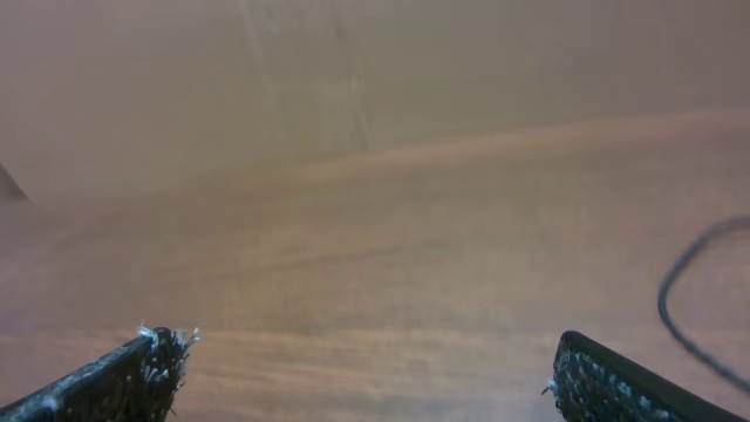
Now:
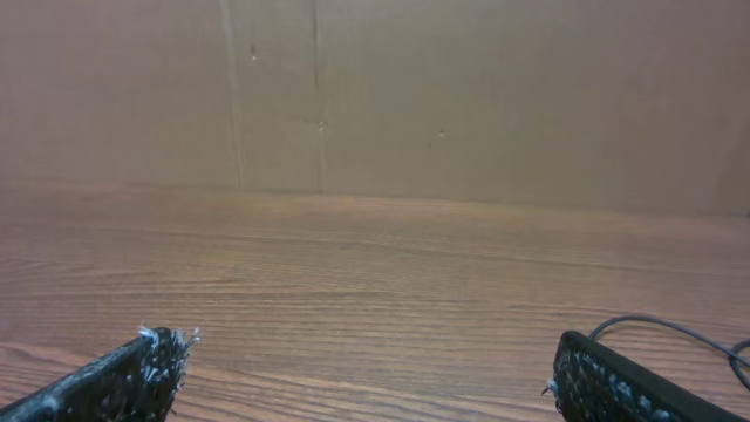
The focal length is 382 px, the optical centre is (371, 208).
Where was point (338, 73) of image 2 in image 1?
[360, 20]
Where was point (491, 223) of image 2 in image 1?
[552, 150]
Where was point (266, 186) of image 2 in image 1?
[312, 155]
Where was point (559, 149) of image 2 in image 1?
[624, 51]
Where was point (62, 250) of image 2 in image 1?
[142, 246]
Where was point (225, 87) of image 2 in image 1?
[252, 62]
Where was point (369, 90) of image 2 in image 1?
[396, 32]
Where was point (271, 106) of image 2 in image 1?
[300, 71]
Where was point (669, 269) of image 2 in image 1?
out of view
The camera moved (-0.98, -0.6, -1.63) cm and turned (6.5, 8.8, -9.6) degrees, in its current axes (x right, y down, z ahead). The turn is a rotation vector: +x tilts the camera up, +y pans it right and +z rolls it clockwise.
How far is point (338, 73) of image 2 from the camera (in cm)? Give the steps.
Same point in image 1: (360, 20)
Lens distortion: small
Corrected for the turn = (360, 20) rotated by (-6.5, -8.8, 9.6) degrees = (330, 65)
Parallax in x = 330 − 338 = -8 px, too small to triangulate
Depth ≈ 57.4 cm
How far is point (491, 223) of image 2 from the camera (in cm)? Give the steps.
Same point in image 1: (552, 150)
Lens distortion: small
Corrected for the turn = (552, 150) rotated by (-6.5, -8.8, 9.6) degrees = (487, 220)
Parallax in x = 487 − 491 = -4 px, too small to triangulate
Depth ≈ 55.4 cm
